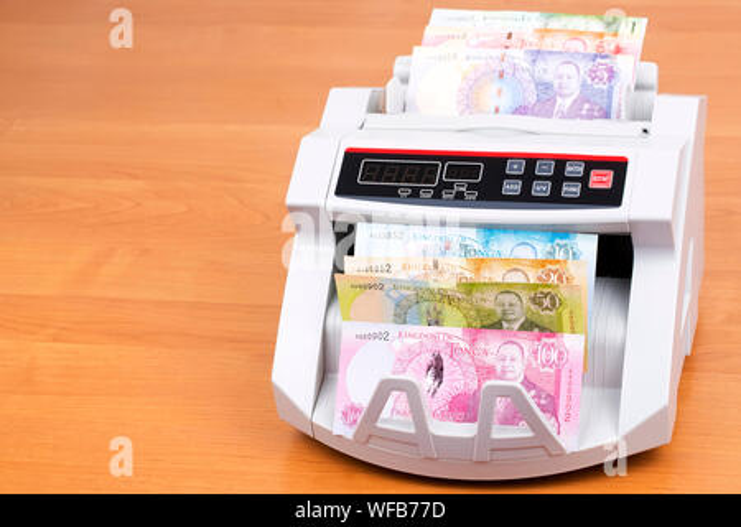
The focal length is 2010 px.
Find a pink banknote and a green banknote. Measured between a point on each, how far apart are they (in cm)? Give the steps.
Pink banknote: pixel (460, 374), depth ≈ 115.8 cm
Green banknote: pixel (463, 303), depth ≈ 115.8 cm
Difference in the image plane ≈ 4.1 cm
Depth difference = 115.8 - 115.8 = 0.0 cm
Total distance = sqrt(difference in the image plane^2 + depth difference^2) = sqrt(4.1^2 + 0.0^2) = 4.1 cm
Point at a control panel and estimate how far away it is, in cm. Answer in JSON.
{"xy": [483, 178], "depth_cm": 117.9}
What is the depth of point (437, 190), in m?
1.181
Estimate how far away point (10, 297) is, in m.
1.426
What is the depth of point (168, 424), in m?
1.259
